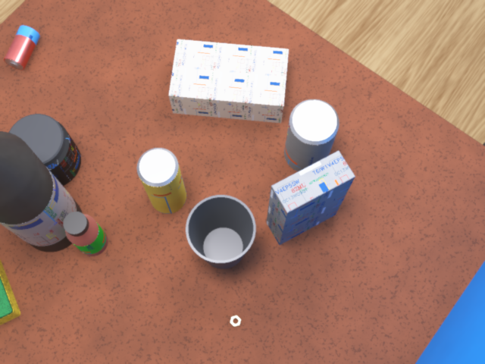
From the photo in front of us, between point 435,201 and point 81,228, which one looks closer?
point 81,228

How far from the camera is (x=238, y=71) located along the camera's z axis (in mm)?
929

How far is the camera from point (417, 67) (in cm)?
191.1

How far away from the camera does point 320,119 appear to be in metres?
0.84

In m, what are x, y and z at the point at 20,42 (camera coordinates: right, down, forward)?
(-0.341, -0.215, 0.978)

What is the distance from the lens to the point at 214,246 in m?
0.91

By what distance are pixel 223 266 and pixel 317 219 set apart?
148mm

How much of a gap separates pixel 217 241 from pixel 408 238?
0.897 ft

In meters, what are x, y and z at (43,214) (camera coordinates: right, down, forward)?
(-0.242, 0.040, 0.772)

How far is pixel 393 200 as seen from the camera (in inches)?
36.65

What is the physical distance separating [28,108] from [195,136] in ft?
0.86

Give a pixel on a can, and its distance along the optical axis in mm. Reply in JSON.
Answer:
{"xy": [162, 180], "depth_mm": 799}

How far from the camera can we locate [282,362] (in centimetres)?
85.8

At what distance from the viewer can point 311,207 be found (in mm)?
789

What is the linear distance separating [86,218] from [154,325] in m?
0.18

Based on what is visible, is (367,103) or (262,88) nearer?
(262,88)

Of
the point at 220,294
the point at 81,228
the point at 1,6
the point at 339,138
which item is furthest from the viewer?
the point at 1,6

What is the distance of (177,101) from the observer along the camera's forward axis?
93.5cm
